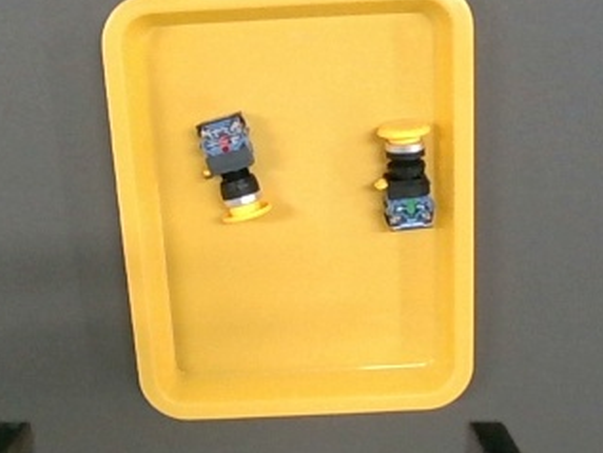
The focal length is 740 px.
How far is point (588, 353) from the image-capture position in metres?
0.61

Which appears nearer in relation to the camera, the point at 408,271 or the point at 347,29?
the point at 347,29

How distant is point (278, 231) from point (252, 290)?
54 mm

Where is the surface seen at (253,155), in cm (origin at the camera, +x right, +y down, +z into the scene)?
(-3.5, -5.3, 54.6)

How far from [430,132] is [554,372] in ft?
0.75

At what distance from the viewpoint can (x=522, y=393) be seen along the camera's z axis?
62.3 centimetres

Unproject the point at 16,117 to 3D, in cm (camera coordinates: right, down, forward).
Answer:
(-22.1, -8.5, 56.1)

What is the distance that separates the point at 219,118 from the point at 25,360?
0.27 meters

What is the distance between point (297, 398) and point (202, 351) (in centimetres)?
8.7

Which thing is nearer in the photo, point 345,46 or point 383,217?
point 345,46

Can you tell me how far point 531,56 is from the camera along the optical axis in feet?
1.80

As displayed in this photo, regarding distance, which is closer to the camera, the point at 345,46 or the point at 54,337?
the point at 345,46

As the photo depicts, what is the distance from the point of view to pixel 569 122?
1.842ft

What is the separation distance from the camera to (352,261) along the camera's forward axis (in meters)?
0.59

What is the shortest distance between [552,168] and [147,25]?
1.069 feet

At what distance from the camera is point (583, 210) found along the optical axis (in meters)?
0.58

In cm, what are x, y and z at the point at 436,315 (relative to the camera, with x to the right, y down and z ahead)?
(10.9, 7.1, 60.1)

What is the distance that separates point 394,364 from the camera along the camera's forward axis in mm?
616

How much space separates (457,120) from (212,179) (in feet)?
0.63

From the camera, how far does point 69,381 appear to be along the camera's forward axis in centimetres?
62.2

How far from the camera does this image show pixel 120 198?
55.1 centimetres
